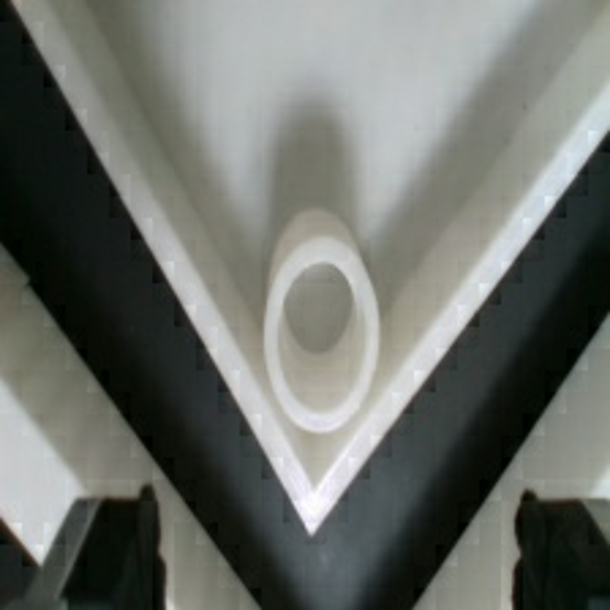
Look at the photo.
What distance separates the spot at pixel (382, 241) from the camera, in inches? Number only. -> 5.8
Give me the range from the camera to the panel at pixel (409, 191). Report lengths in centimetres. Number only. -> 14.4
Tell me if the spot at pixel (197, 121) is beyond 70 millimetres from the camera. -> Yep.
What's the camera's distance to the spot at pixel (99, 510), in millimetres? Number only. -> 76
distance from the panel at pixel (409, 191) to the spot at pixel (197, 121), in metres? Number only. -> 0.070
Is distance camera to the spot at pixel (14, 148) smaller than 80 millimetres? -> Nope.
